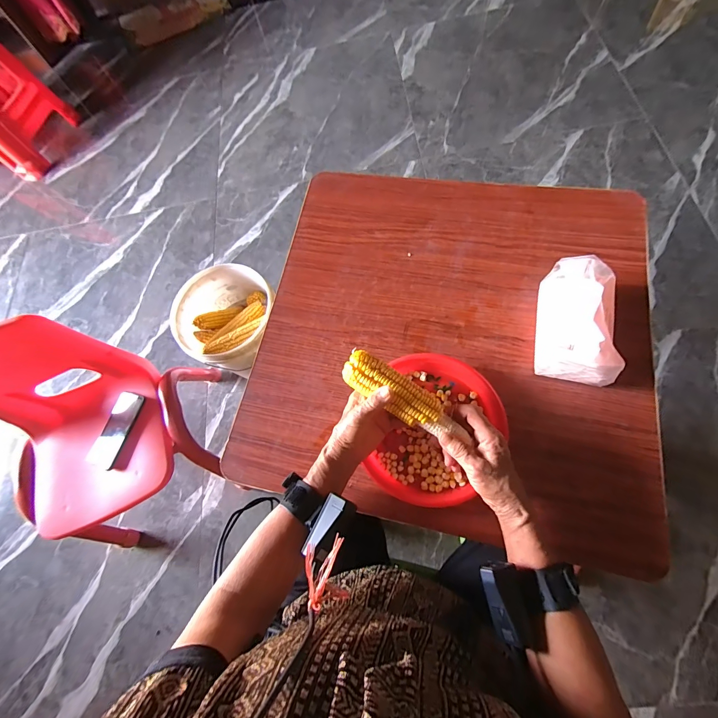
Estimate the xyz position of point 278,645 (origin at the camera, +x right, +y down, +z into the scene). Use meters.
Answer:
(-0.068, 0.241, 0.283)

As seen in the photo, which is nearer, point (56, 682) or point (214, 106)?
point (56, 682)

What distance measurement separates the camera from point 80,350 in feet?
2.04

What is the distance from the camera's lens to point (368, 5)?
162.9 centimetres

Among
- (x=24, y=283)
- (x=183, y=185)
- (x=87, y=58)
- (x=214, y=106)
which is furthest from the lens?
(x=87, y=58)

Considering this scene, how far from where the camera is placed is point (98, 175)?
1.29 metres

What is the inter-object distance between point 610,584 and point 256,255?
4.459 ft

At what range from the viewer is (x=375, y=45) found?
1522 millimetres

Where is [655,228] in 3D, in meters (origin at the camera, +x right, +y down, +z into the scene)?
(0.984, -0.434, 1.120)

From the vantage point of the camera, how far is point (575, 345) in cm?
43.1

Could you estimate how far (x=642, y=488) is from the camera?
16.69 inches

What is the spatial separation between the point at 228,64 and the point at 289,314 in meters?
1.61

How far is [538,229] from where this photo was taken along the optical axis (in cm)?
57.8

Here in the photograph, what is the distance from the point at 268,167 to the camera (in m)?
1.30

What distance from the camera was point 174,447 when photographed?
69.1 centimetres

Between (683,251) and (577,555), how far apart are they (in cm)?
117.8

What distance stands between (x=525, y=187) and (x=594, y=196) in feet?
0.37

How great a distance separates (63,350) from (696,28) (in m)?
2.45

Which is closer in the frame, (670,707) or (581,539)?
(581,539)

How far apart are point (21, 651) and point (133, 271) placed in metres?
1.05

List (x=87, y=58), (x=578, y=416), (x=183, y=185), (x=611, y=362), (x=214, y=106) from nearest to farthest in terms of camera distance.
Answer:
(x=611, y=362) < (x=578, y=416) < (x=183, y=185) < (x=214, y=106) < (x=87, y=58)

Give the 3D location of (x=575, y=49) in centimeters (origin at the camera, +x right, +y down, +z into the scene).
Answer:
(91.9, -131.2, 142.8)

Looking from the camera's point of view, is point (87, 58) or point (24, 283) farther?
point (87, 58)
